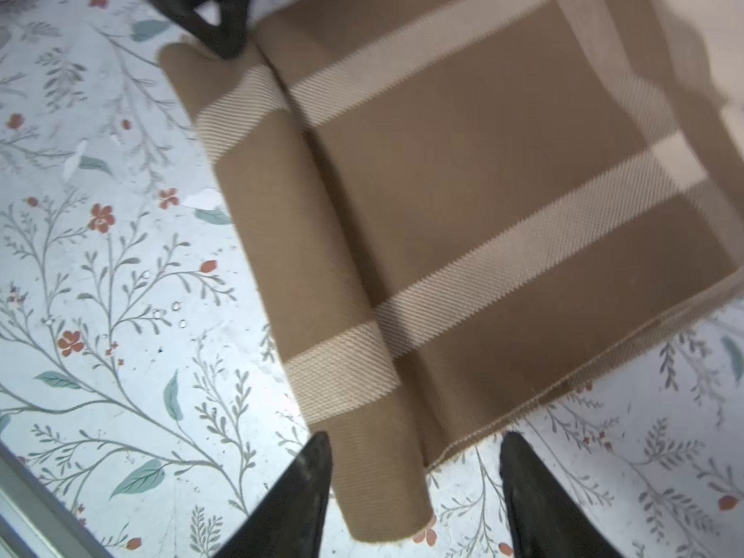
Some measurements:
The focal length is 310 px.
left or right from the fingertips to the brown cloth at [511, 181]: right
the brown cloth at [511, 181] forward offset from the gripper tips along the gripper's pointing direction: 5.6 inches
